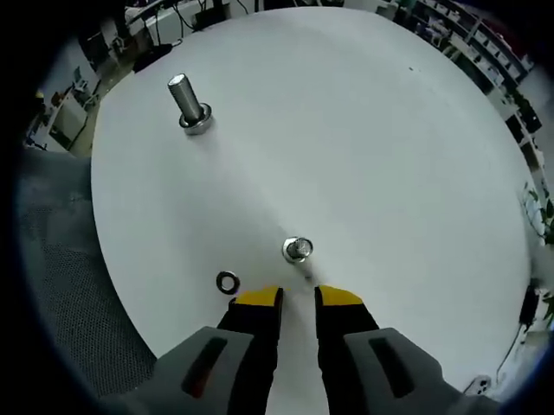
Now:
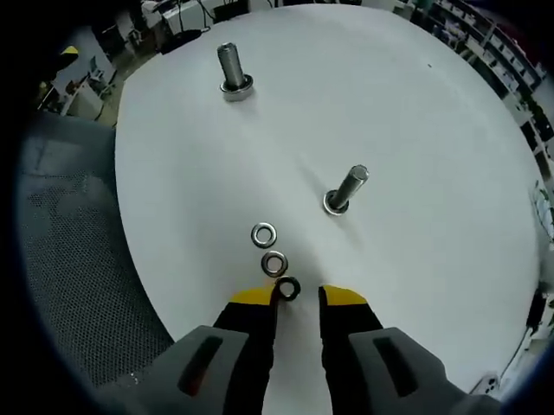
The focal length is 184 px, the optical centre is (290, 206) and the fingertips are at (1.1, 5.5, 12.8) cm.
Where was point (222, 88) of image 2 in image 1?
[182, 123]
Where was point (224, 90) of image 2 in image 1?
[183, 125]
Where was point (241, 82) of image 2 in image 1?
[199, 114]
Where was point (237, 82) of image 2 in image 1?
[195, 115]
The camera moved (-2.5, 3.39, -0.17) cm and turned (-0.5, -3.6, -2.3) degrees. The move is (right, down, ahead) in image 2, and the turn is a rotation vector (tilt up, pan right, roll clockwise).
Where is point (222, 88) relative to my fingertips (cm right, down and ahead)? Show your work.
In image 1: (182, 123)
Lens distortion: too large to triangulate
Estimated depth ≈ 15.8 cm
Right of the camera ≈ -7.3 cm
Down from the camera ≈ -12.8 cm
From the fingertips = (right, down, depth) − fingertips = (-7.3, -12.8, 15.8) − (1.1, 5.5, 12.8) = (-8.4, -18.3, 3.0) cm
If I closed now, would that point be between the fingertips? no
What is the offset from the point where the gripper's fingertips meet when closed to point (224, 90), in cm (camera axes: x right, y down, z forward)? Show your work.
In image 1: (183, 125)
Lens distortion: too large to triangulate
Estimated depth ≈ 15.7 cm
Right of the camera ≈ -7.0 cm
Down from the camera ≈ -12.4 cm
From the fingertips = (right, down, depth) − fingertips = (-7.0, -12.4, 15.7) − (1.1, 5.5, 12.8) = (-8.1, -17.9, 2.9) cm
If I closed now, would that point be between the fingertips? no
